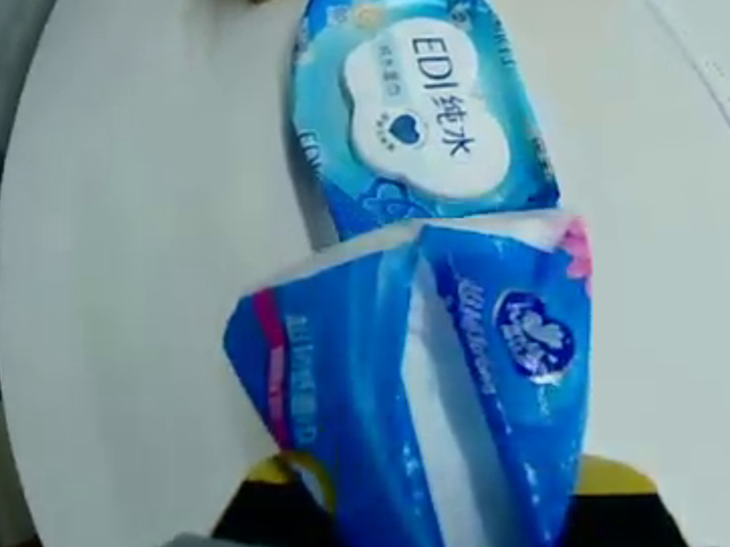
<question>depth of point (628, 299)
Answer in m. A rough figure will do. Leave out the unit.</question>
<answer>0.20</answer>
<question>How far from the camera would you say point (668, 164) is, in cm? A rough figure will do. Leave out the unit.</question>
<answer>23</answer>
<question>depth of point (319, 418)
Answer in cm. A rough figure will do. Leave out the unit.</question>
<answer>8</answer>
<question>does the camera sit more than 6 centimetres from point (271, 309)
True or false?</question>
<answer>true</answer>
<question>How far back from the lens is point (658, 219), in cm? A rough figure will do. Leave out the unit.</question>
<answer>21</answer>
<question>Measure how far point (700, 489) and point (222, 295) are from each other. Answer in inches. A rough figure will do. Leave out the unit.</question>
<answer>11</answer>
